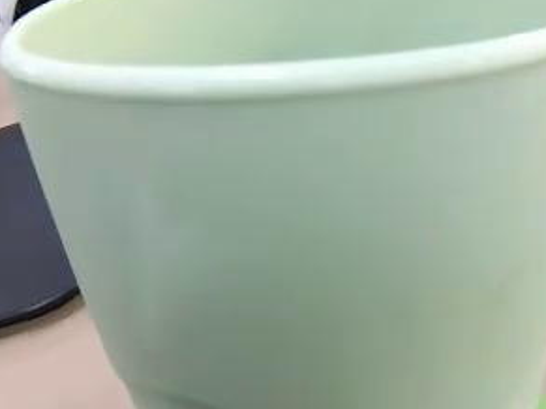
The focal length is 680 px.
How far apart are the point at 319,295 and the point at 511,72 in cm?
2.8

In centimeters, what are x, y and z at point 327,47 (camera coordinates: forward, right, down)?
(12.4, 1.0, -2.9)

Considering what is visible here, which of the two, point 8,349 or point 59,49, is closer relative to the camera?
point 59,49

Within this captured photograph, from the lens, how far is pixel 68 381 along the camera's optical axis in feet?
1.125

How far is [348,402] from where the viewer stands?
75 millimetres

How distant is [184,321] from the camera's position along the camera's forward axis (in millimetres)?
72

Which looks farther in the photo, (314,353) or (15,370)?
(15,370)

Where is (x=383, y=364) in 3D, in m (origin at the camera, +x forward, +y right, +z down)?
(0.071, 0.012, 0.017)

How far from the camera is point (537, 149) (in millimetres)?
62

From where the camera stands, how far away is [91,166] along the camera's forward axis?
2.57 inches

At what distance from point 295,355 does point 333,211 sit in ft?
0.063

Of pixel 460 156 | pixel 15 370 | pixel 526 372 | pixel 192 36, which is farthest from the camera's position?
pixel 15 370

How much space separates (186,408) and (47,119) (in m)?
0.040

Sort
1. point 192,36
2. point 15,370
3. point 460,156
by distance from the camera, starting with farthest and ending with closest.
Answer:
point 15,370, point 192,36, point 460,156

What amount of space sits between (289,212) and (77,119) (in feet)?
0.072

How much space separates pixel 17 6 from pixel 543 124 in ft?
13.430

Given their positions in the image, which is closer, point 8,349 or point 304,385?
point 304,385

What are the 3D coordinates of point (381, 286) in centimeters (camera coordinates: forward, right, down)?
(6.5, 1.0, 0.8)

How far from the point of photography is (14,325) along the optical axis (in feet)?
1.298

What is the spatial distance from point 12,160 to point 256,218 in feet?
2.019

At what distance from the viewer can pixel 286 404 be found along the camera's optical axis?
0.076 meters

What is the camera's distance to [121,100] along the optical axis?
0.191 feet

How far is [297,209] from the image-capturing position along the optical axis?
60mm
